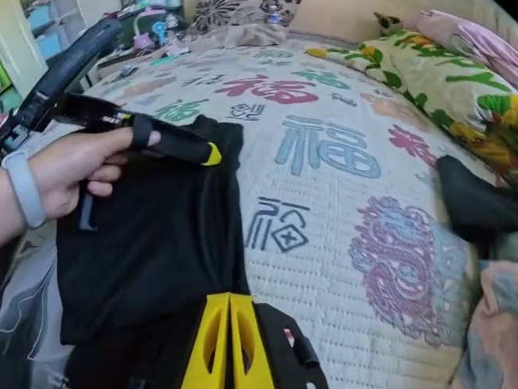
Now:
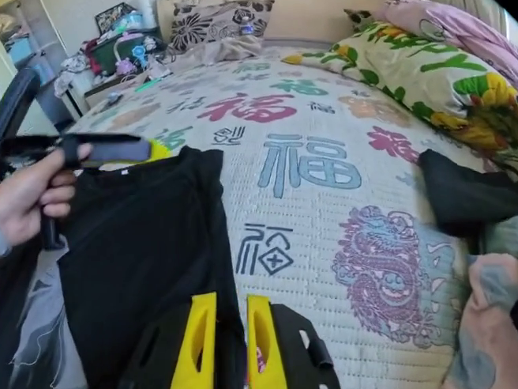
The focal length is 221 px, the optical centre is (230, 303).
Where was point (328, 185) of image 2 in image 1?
[348, 171]
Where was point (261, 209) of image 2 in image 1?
[277, 185]
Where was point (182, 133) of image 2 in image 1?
[197, 104]
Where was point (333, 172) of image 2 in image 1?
[353, 160]
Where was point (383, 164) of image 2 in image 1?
[402, 160]
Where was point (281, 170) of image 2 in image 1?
[300, 150]
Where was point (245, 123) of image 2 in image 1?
[264, 102]
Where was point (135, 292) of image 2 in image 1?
[131, 257]
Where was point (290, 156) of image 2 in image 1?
[309, 138]
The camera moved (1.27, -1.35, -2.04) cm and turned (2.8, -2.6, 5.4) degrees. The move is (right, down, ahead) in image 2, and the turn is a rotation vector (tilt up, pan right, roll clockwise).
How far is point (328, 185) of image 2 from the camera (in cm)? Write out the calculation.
Match in image 1: (348, 171)
Lens distortion: too large to triangulate
Estimated depth ≈ 23.9 cm
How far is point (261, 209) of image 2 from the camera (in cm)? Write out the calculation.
Match in image 1: (277, 185)
Lens distortion: too large to triangulate
Estimated depth ≈ 23.7 cm
